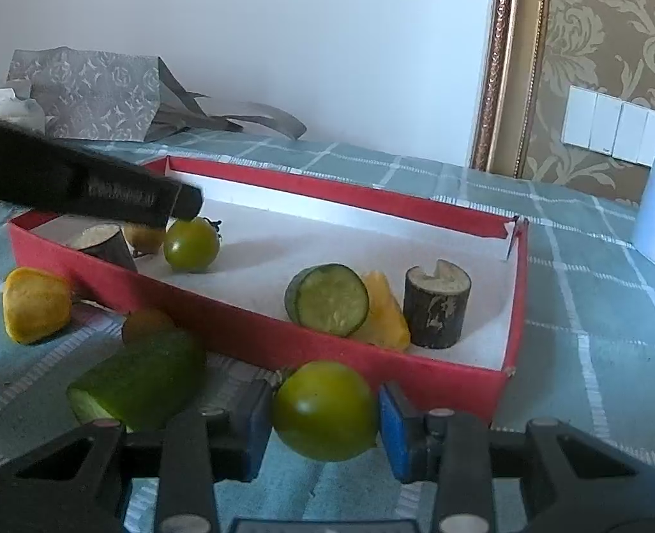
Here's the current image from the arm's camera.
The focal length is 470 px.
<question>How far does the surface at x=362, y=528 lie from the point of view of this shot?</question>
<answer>5.6 cm.</answer>
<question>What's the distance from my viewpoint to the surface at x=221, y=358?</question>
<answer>22.8 cm.</answer>
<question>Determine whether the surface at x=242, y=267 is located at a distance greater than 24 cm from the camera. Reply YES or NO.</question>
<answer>YES.</answer>
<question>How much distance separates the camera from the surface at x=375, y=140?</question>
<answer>81.6 cm.</answer>
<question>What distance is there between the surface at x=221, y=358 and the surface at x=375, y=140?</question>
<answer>66.0 cm.</answer>
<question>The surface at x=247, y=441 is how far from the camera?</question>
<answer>9.1 cm.</answer>
